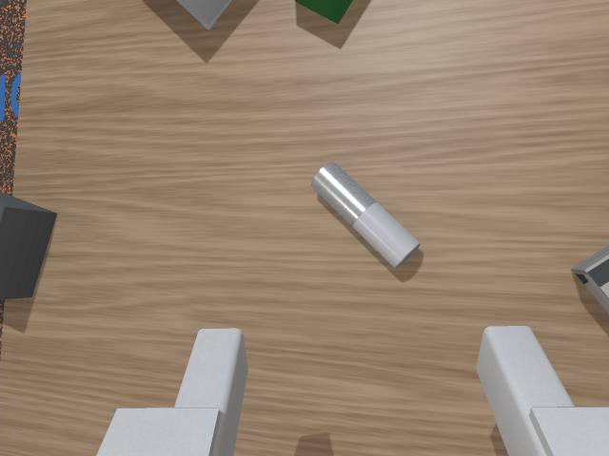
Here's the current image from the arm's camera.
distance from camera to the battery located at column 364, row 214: 0.188 m
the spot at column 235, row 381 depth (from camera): 0.117 m
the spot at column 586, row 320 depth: 0.174 m
